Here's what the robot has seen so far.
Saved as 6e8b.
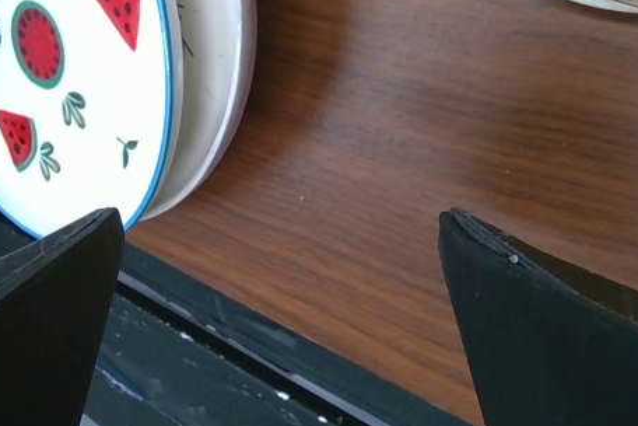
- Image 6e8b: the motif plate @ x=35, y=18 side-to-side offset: 112 mm left
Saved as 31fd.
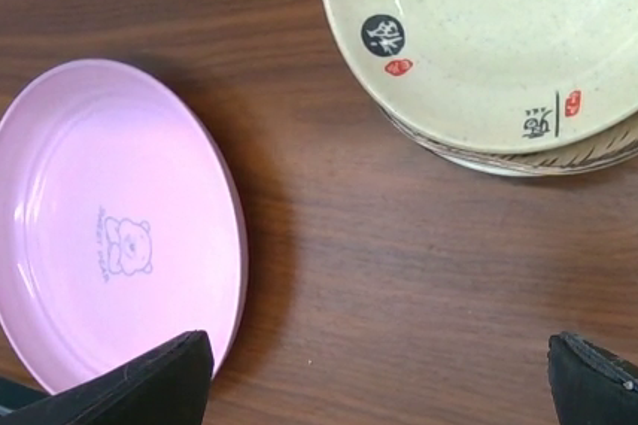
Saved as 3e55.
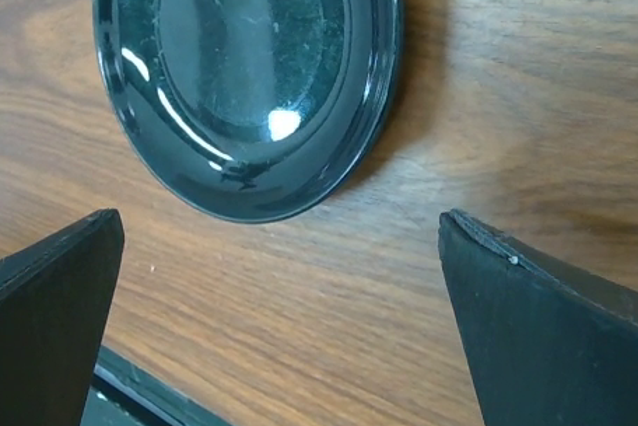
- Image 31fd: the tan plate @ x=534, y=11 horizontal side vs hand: right
